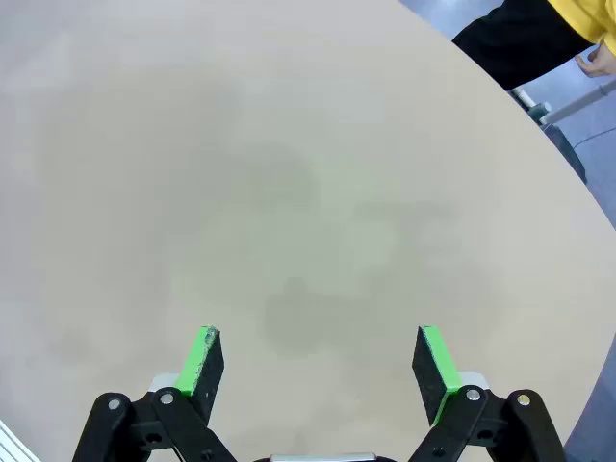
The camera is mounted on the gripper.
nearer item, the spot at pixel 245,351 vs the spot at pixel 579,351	the spot at pixel 245,351
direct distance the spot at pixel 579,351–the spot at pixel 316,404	0.317 meters
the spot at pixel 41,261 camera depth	0.227 meters
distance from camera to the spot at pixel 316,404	0.252 meters
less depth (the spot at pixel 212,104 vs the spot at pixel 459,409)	the spot at pixel 459,409
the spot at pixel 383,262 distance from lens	0.274 meters
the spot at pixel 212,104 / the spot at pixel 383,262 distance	0.190 meters
